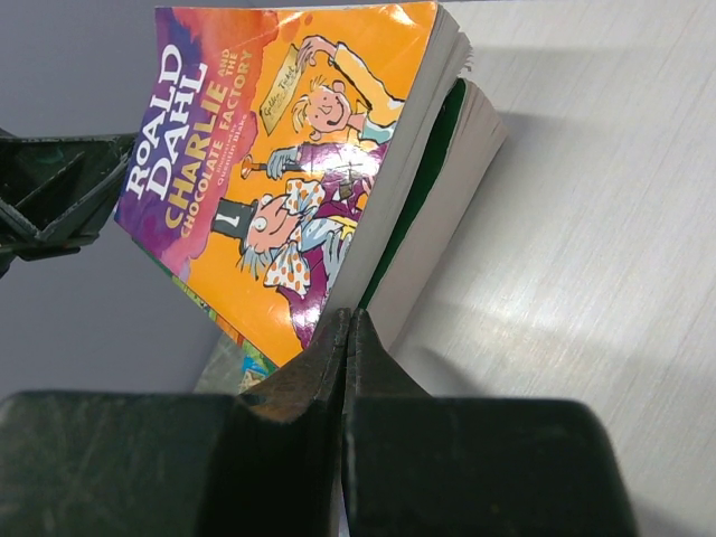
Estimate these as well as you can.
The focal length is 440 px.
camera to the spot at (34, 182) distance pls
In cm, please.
Somewhere near 26.6 cm.
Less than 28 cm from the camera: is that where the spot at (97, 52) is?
no
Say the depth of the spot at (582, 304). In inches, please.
Approximately 5.4 in.
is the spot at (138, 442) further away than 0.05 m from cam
no
